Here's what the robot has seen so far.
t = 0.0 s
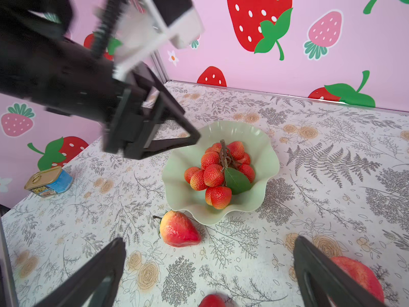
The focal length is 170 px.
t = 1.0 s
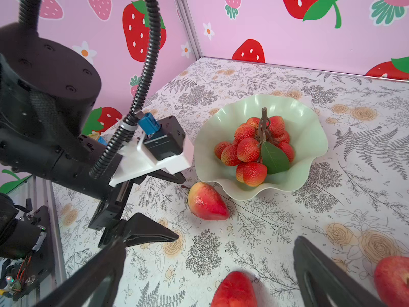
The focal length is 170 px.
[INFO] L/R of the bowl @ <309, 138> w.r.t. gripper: right
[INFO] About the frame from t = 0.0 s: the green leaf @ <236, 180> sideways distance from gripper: 5.0 cm right
